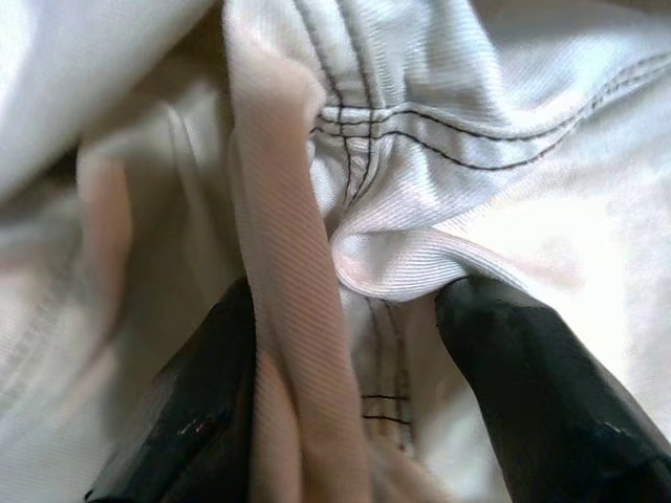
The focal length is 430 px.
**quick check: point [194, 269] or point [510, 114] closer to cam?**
Point [510, 114].

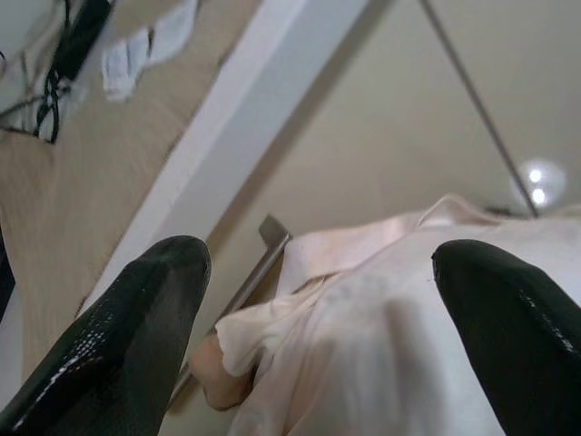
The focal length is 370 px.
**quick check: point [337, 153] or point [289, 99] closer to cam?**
Point [289, 99].

